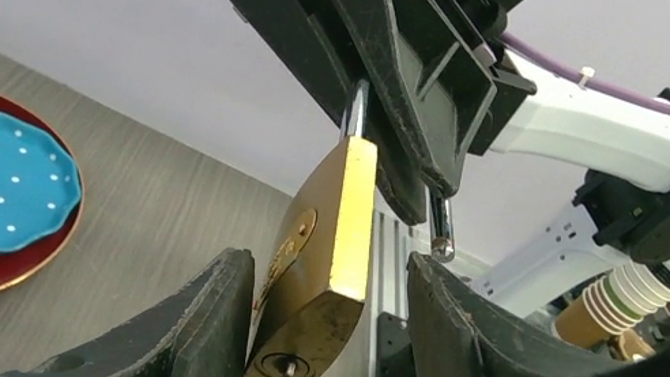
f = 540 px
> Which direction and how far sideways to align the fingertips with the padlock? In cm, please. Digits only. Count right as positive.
-0.4
